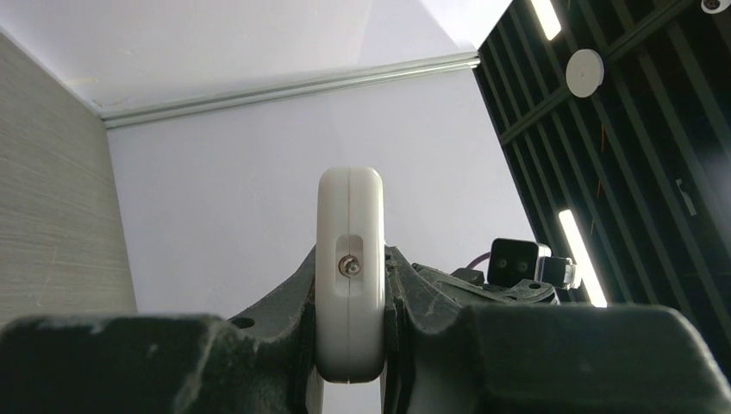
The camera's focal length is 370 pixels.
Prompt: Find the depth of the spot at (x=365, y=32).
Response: 815 mm.

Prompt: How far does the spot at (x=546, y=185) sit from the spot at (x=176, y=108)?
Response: 2358 mm.

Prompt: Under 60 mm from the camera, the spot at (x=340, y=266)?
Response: No.

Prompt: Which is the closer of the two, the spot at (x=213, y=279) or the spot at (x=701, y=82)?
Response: The spot at (x=213, y=279).

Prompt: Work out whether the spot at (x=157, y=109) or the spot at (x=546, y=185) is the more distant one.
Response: The spot at (x=546, y=185).

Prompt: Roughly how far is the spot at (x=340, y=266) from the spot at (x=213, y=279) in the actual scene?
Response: 784 mm.

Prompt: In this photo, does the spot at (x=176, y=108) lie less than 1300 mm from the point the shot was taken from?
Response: Yes.

